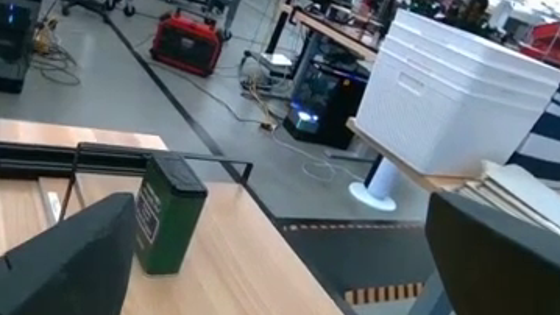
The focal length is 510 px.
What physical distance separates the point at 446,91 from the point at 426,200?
2.27 metres

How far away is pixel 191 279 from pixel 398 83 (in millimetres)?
975

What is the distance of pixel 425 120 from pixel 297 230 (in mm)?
1308

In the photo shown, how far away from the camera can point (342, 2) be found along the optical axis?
12.244 ft

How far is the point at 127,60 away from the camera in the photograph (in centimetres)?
366.2

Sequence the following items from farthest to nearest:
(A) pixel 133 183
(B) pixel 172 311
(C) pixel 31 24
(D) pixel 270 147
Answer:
(D) pixel 270 147 > (C) pixel 31 24 > (A) pixel 133 183 > (B) pixel 172 311

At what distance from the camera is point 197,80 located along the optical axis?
381.5cm

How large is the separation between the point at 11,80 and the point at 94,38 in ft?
4.74

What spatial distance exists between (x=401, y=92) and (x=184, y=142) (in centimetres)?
174.2

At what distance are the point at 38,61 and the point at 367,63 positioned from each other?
6.804 ft

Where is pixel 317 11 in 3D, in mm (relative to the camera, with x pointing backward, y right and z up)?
(-3763, 274, 1094)

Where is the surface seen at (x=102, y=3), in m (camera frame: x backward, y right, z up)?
(-4.435, -1.635, 1.413)

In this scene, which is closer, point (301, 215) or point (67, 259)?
point (67, 259)

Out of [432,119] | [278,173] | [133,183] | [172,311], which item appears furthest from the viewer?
[278,173]

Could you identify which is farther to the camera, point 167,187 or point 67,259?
point 167,187

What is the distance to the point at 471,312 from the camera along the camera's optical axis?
95 mm

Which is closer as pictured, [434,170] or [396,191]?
[434,170]

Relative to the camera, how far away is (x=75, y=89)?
9.315 ft

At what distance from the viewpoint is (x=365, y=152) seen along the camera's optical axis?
3.79 meters

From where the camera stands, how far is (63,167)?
726mm

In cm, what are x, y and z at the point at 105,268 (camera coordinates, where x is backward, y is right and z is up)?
(-8.6, -3.0, -1.9)

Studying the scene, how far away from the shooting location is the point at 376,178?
308.5 cm

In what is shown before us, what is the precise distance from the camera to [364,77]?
138.23 inches
